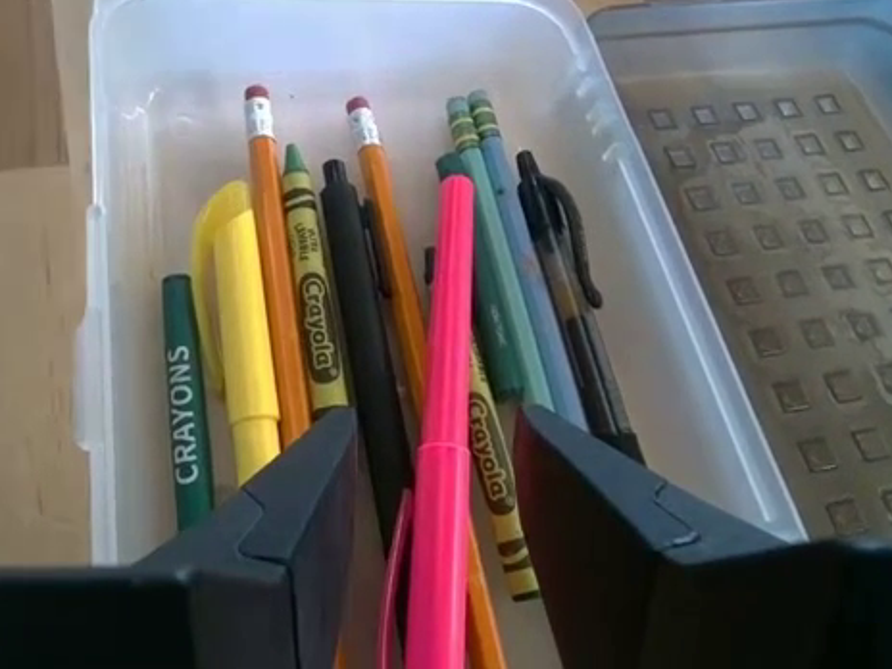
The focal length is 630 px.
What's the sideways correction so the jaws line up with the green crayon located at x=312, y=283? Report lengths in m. Left: 0.026 m
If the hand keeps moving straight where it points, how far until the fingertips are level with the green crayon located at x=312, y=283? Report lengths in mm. 56 mm
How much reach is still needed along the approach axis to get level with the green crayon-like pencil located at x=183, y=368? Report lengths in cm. 3.8 cm
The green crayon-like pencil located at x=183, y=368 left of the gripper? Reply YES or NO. YES
